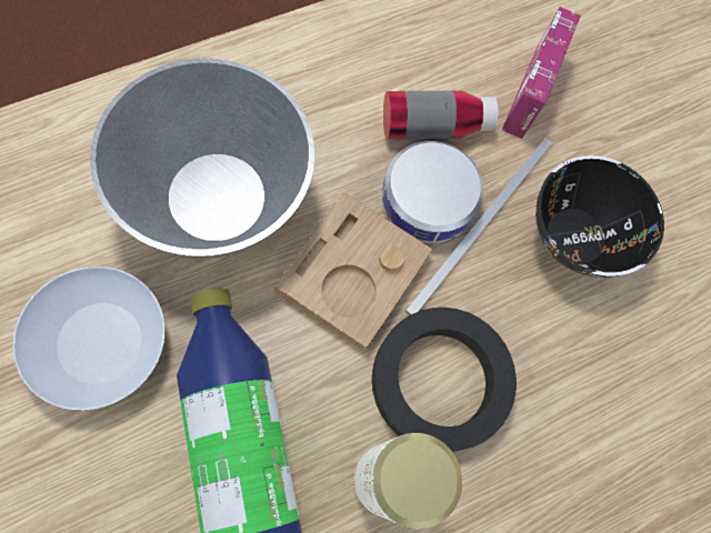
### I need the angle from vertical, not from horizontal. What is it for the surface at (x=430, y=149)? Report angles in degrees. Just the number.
88

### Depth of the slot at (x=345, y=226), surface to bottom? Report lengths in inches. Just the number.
0.4

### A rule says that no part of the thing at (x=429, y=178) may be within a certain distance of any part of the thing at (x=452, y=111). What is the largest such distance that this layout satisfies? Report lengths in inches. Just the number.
0.4

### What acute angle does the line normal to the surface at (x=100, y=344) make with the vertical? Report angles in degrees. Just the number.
0

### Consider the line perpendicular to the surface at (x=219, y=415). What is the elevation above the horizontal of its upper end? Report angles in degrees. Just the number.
81

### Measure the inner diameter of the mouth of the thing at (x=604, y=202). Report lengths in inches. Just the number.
4.0

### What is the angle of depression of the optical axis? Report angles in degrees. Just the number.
71

